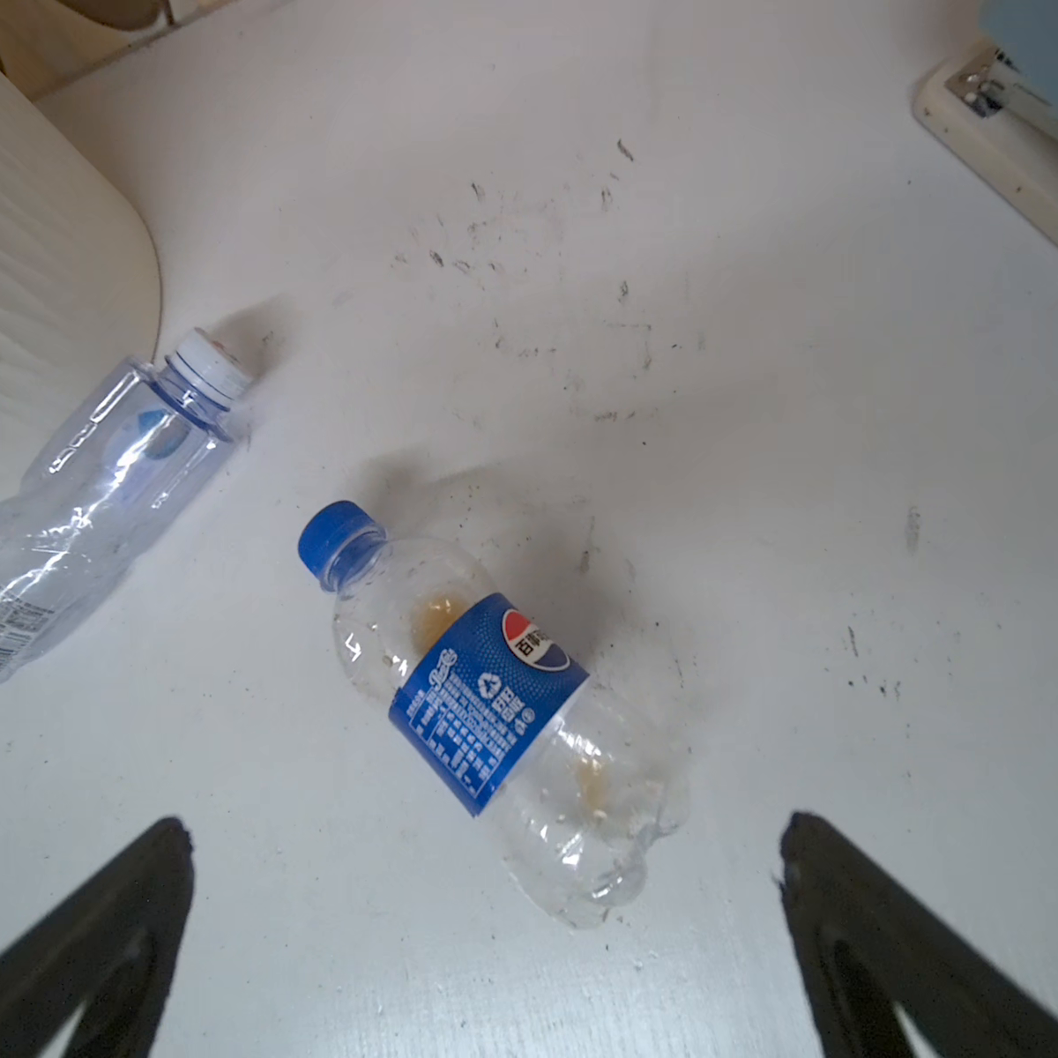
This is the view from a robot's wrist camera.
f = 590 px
Query: To get to the white cap near (199, 358) in this view, which way must the blue-capped bottle near (534, 743) slide, left or right?
Result: Left
Query: which direction in depth does the blue-capped bottle near (534, 743) travel to get to the white cap near (199, 358): farther from the camera or closer to it?
Result: Farther
Query: Does the blue-capped bottle near (534, 743) span less than 3 centimeters in width? Yes or no?
Result: No
Query: If the robot picked up the white cap near (199, 358) and carried it over to the blue-capped bottle near (534, 743), would it move up or down in the image?
Result: Down
